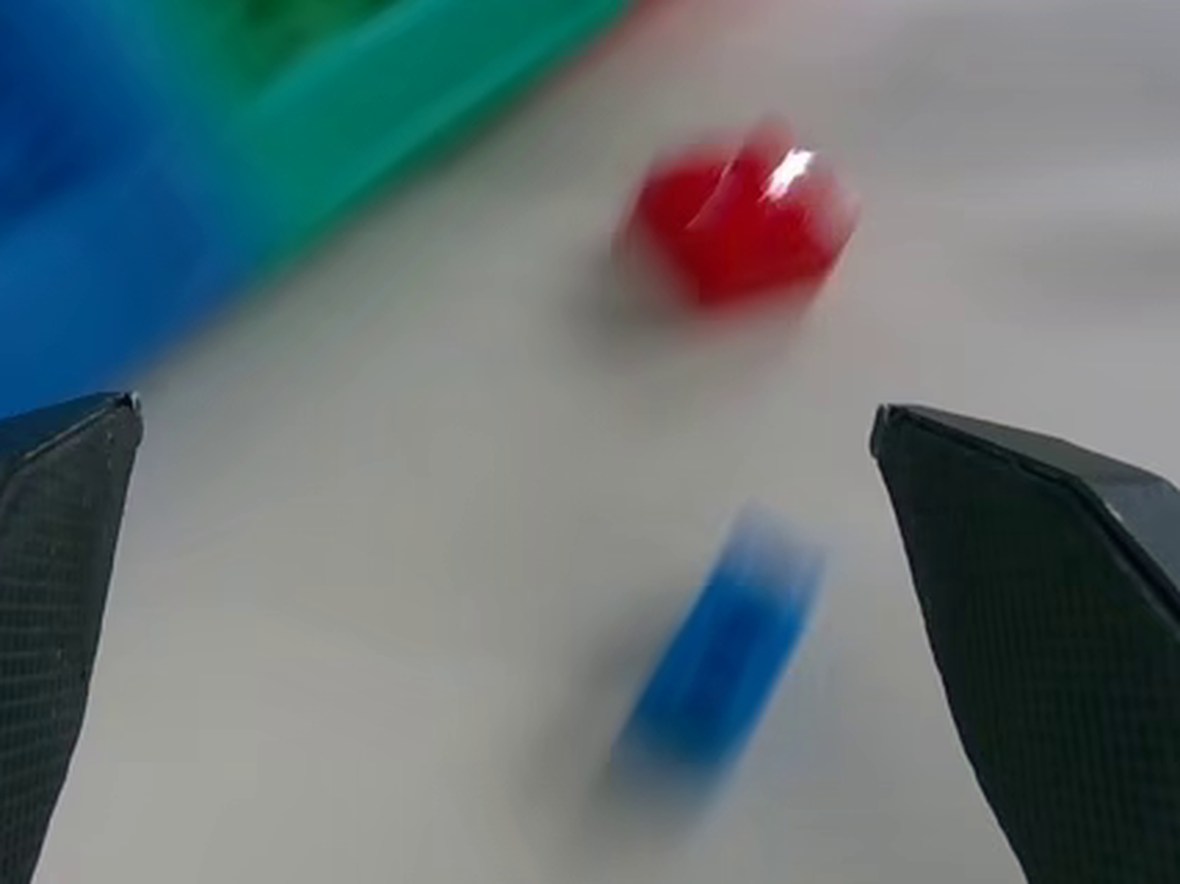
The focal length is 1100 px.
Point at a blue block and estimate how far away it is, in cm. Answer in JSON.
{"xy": [719, 669], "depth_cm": 15.7}
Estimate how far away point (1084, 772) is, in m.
0.071
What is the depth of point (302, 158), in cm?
19.9
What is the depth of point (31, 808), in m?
0.074
